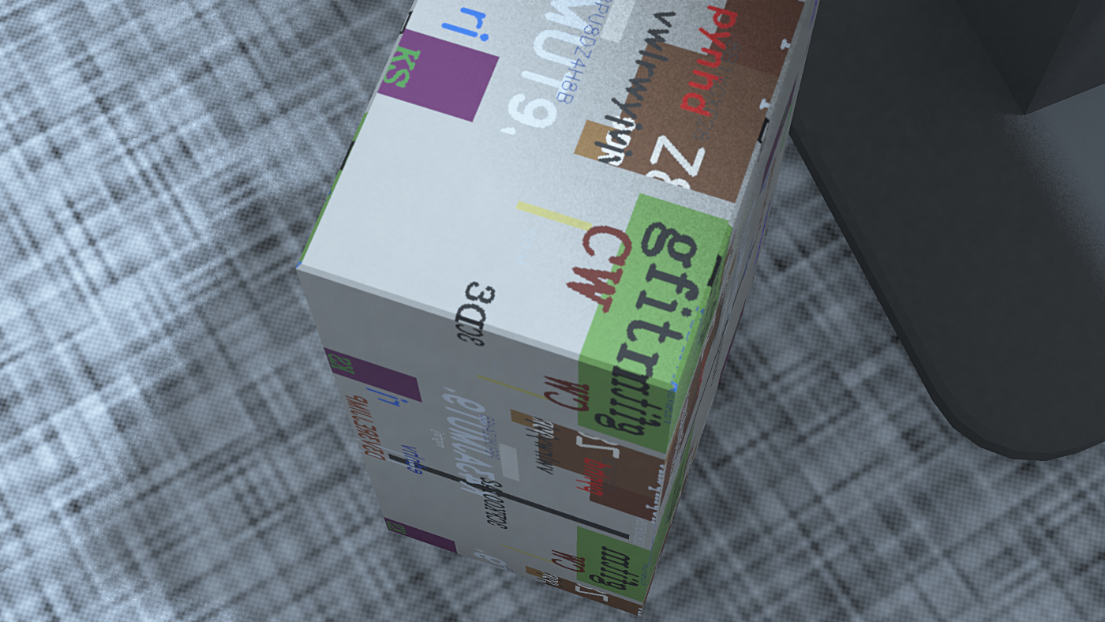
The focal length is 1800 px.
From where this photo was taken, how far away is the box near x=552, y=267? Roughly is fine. 11 inches.
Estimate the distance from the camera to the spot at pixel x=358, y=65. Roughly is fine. 19 inches.
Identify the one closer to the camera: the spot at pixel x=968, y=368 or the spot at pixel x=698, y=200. The spot at pixel x=698, y=200.
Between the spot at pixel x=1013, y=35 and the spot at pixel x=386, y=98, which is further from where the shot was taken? The spot at pixel x=1013, y=35.
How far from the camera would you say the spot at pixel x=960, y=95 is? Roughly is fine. 18 inches.
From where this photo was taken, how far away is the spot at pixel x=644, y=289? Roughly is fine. 11 inches.
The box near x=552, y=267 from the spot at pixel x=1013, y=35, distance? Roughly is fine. 8 inches.
